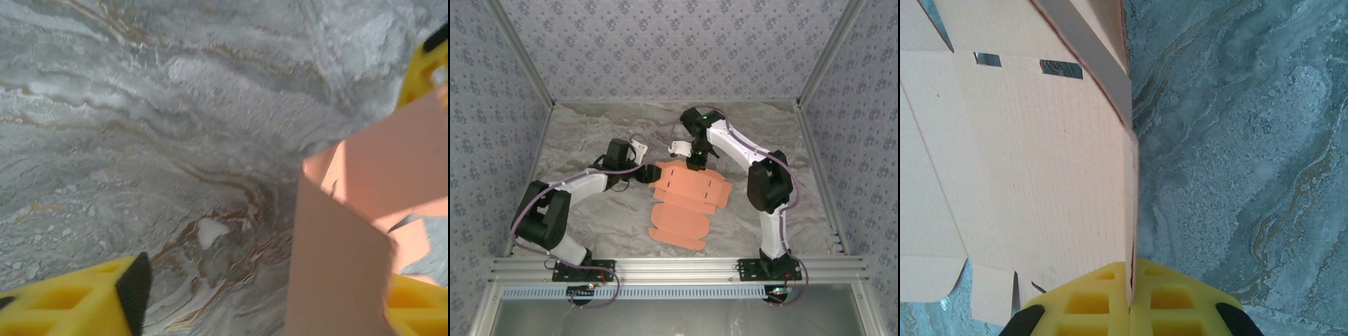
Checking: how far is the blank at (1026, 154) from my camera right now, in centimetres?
I'd say 17.0 cm.

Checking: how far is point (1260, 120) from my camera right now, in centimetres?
I'd say 16.6 cm.

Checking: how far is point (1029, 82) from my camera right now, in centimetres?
I'd say 15.7 cm.

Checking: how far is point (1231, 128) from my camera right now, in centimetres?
I'd say 16.8 cm.

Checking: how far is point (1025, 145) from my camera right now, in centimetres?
I'd say 16.9 cm.

